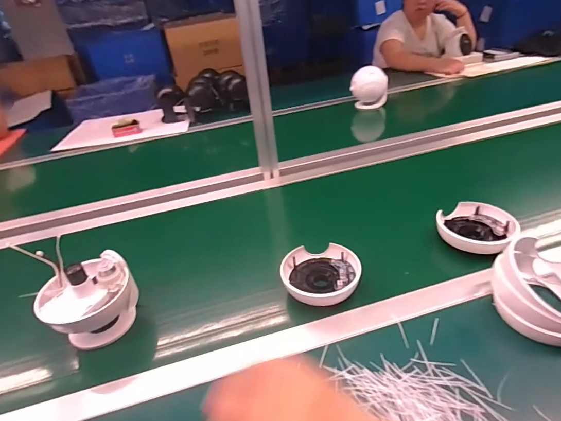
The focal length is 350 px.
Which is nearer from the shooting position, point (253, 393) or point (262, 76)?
point (253, 393)

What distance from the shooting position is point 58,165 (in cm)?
121.0

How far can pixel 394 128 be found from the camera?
2000 mm

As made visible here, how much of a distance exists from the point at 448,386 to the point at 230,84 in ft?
4.016

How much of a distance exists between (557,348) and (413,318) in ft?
0.547

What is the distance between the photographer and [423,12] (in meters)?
1.762

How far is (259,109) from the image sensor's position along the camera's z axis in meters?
0.787

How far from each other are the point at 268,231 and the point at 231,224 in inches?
4.42

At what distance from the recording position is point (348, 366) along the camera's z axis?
0.418 m

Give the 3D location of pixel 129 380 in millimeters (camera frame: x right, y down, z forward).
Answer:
(-194, 218, 443)

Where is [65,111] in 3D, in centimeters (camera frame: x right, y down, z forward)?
(-154.1, -70.5, 247.0)

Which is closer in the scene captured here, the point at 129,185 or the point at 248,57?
the point at 248,57

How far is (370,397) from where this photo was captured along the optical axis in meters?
0.384

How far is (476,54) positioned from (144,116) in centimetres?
153.0

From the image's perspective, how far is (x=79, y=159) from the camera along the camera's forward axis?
4.085 feet

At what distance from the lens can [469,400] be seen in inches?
14.66

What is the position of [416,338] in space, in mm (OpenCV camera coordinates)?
(174, 164, 443)

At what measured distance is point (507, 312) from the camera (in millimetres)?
443

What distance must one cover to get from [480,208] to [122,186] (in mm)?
1189

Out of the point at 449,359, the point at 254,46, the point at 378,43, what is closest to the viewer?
the point at 449,359

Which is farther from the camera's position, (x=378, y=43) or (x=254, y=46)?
(x=378, y=43)

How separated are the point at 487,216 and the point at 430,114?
150.6cm

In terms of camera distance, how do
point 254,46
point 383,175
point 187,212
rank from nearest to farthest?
point 254,46 < point 187,212 < point 383,175
